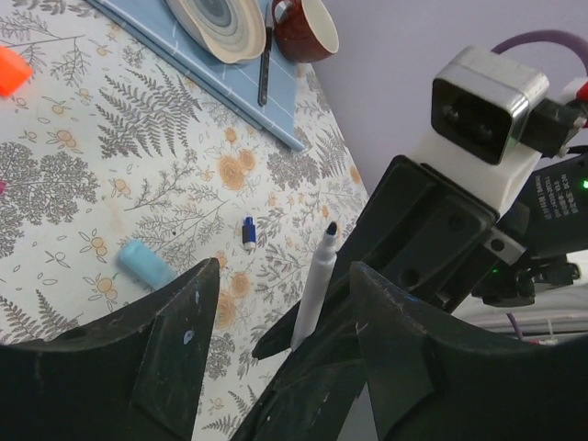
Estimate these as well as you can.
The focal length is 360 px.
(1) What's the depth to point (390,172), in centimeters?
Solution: 18.9 centimeters
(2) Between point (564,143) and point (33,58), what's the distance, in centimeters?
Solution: 37.9 centimeters
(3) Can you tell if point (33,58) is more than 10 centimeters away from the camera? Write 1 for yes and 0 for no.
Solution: 1
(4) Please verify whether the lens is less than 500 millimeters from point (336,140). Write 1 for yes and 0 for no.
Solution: 0
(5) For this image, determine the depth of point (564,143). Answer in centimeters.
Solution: 15.1 centimeters
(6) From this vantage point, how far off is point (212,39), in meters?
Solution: 0.473 meters
